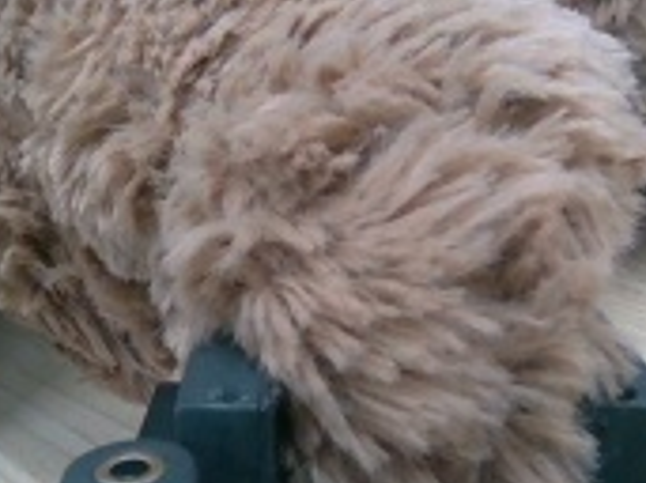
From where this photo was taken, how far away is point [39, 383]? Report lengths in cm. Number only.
24.0
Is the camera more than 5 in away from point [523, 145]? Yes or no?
no
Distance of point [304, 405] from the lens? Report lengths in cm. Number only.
7.6
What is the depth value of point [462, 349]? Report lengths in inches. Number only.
3.0
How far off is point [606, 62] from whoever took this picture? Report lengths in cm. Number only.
8.9
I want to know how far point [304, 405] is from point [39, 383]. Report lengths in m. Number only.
0.185
